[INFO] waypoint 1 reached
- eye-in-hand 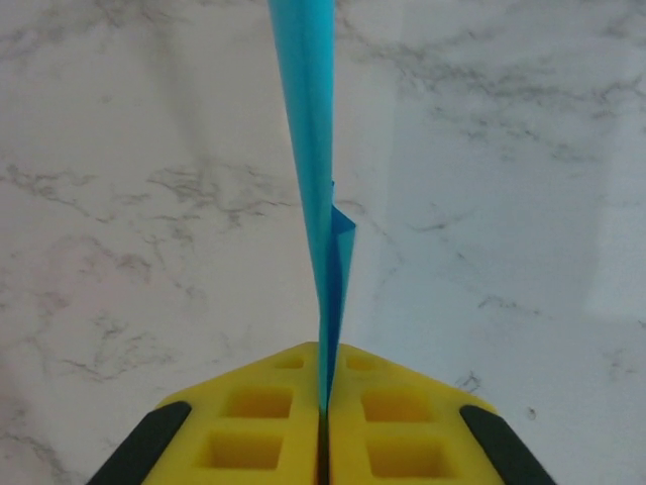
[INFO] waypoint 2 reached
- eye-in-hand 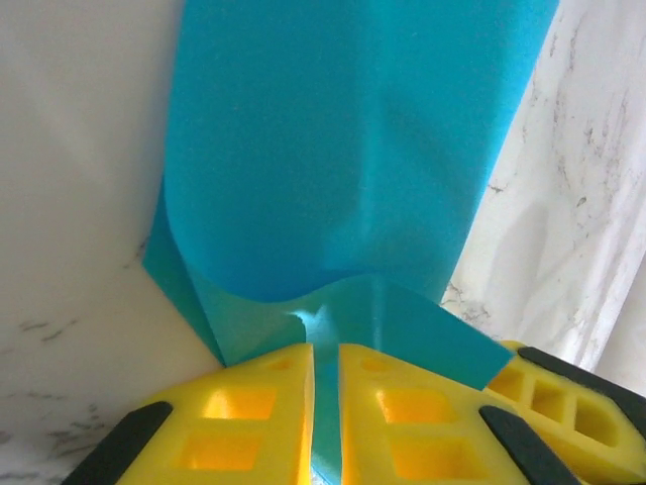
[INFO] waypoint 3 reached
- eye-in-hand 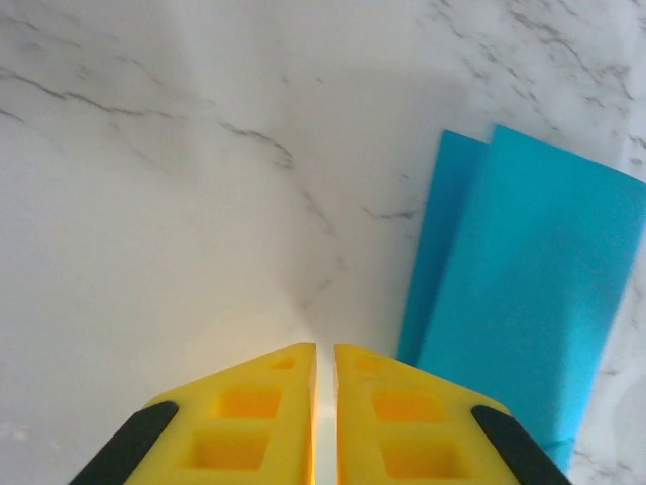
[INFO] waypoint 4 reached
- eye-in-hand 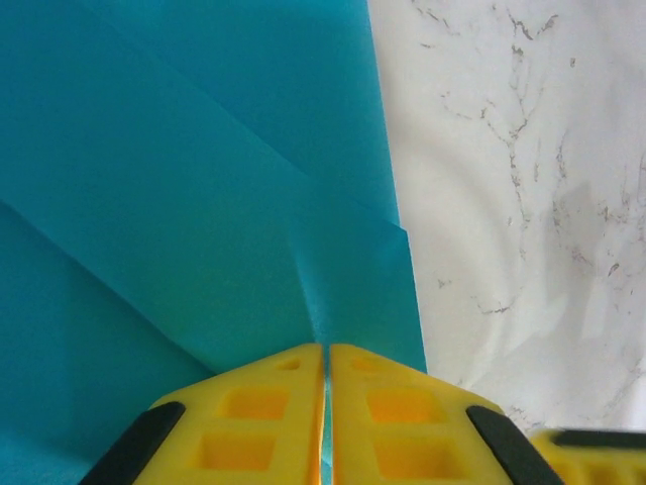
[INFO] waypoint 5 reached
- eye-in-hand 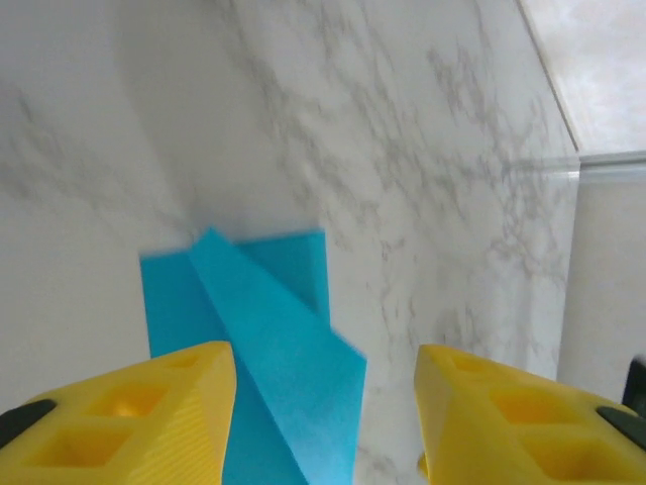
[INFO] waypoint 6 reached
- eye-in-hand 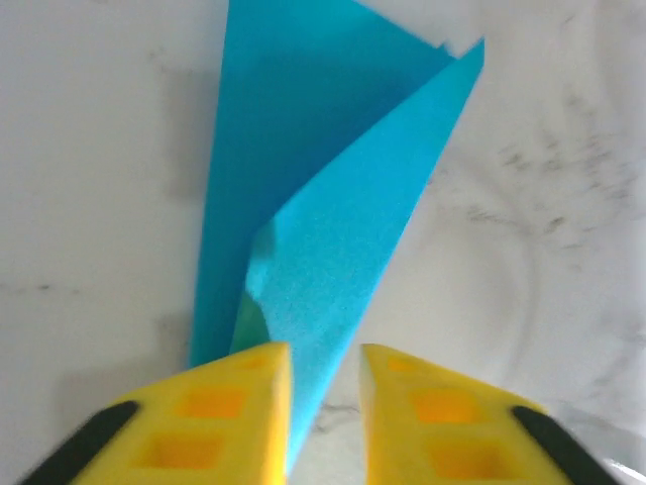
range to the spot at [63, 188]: 8.1 cm.
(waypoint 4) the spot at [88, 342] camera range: 6.2 cm.
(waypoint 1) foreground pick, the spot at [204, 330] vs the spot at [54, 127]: The spot at [204, 330].
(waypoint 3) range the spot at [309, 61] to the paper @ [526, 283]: 9.2 cm.
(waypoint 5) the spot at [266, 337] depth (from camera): 16.6 cm.
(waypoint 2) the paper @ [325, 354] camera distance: 9.4 cm.
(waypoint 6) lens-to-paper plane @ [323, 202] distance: 11.3 cm.
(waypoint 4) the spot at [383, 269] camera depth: 9.9 cm.
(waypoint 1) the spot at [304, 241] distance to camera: 20.1 cm.
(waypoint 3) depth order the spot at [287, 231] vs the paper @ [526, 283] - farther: The paper @ [526, 283].
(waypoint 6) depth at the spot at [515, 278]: 17.1 cm.
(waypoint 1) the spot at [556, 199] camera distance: 16.8 cm.
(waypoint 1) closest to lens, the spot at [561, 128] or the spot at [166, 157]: The spot at [561, 128].
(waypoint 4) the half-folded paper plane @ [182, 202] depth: 6.6 cm.
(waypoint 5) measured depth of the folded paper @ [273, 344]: 16.8 cm.
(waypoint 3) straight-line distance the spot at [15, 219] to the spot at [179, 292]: 3.4 cm.
